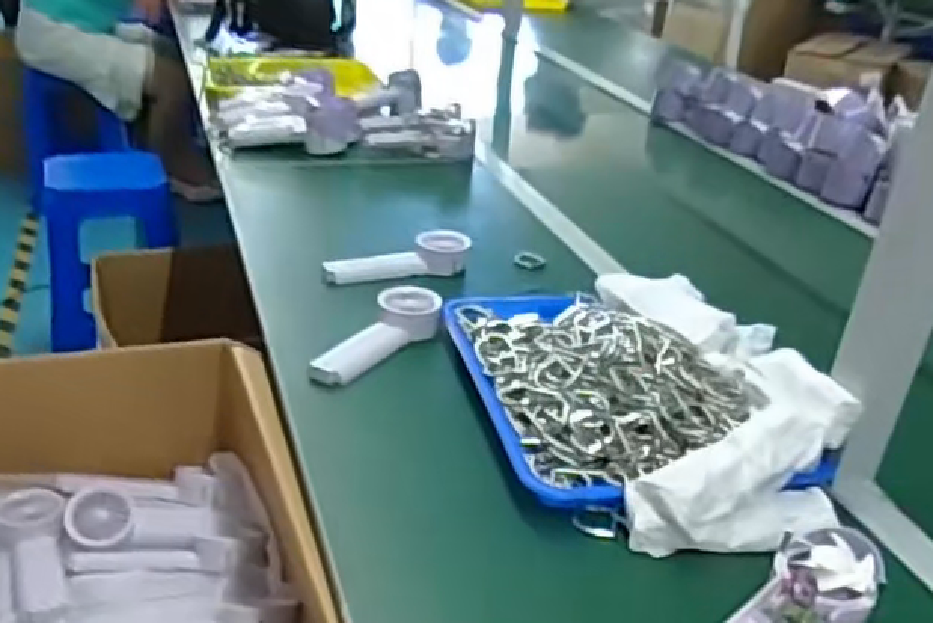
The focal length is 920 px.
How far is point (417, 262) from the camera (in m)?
1.04
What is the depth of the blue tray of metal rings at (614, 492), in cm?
81.7
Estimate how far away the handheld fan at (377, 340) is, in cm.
87.2
